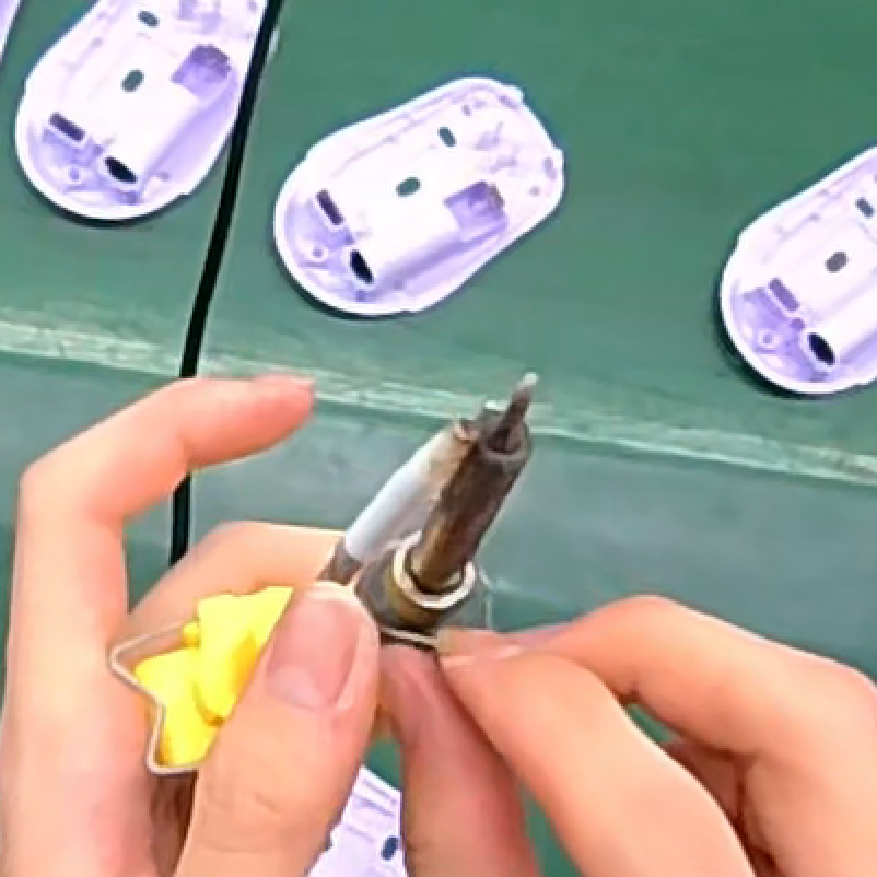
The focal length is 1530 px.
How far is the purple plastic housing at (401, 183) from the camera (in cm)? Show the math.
Endpoints: (285, 272), (552, 138)
Actual size ≈ 9.8 cm
Apparent size = √((552 − 285)² + (272 − 138)²) = 299 px
Distance = focal length × actual size / apparent size = 1530 × 9.8 / 299 = 50.1 cm
